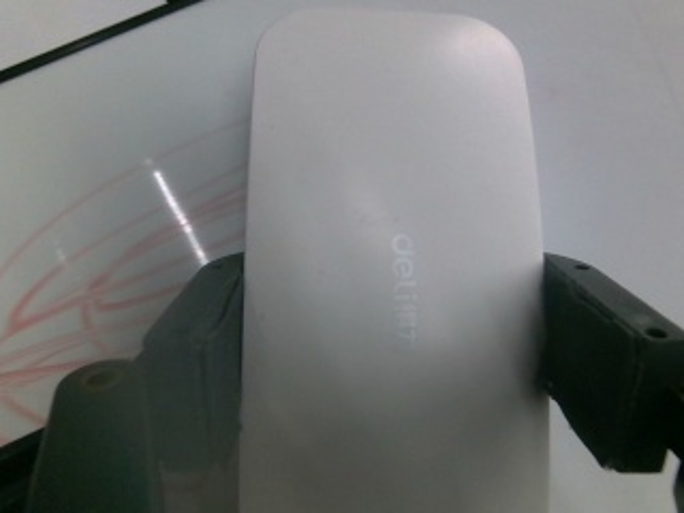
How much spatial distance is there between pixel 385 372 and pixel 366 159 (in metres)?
0.041

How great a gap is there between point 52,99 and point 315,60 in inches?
2.89

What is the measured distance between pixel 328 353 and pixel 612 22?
13.7cm

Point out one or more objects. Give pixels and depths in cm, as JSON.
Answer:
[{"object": "white eraser", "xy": [390, 246], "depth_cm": 8.8}]

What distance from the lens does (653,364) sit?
2.58 inches

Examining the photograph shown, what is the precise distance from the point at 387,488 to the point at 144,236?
3.23 inches

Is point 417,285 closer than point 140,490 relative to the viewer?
No

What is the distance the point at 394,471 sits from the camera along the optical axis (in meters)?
0.083

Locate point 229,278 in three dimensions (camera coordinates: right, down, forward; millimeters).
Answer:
(-21, 4, 86)

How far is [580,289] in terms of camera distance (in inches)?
3.16

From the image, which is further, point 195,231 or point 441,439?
point 195,231

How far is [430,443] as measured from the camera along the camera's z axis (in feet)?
0.274

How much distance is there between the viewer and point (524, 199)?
93 millimetres

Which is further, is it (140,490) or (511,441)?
(511,441)

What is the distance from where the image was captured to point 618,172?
0.441 ft

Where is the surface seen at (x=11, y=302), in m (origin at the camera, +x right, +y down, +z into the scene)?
(-0.081, 0.011, 0.114)

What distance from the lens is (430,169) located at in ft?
0.303

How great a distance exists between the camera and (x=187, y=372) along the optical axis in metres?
0.066
